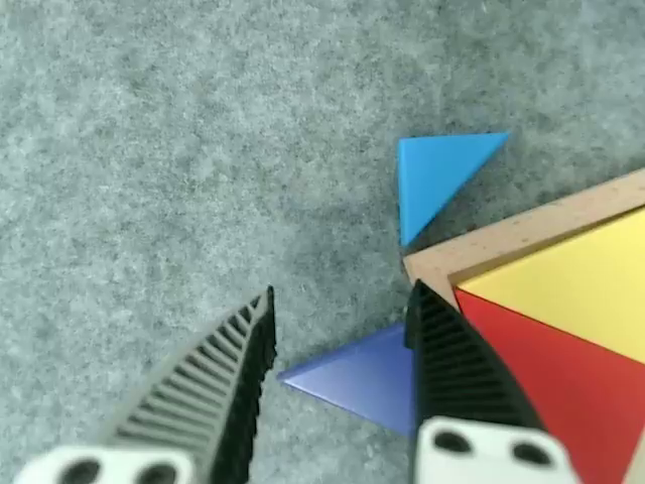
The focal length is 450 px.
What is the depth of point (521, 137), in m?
0.15
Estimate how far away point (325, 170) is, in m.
0.16
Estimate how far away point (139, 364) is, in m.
0.16
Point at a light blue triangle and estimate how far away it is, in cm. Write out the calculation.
Location: (435, 163)
Endpoints: (402, 139), (457, 190)
Size in pixels = sqrt((457 - 402)**2 + (190 - 139)**2) = 75 px
True size ~ 2.4 cm
Depth = focal length * true size / size in pixels = 450 * 2.4 / 75 = 14.4 cm
